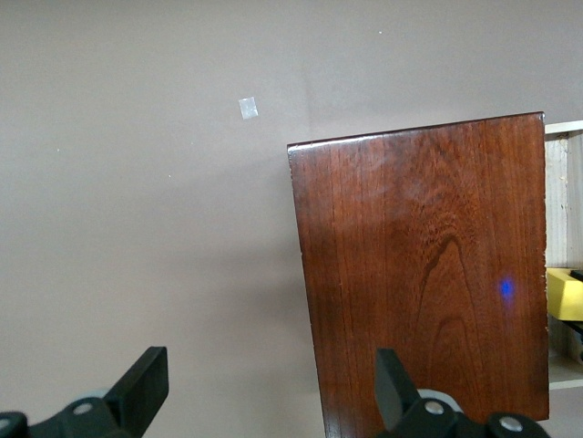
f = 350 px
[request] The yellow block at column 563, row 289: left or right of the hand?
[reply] right
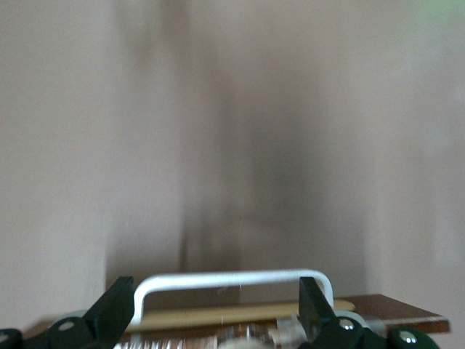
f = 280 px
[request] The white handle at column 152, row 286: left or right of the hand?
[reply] left
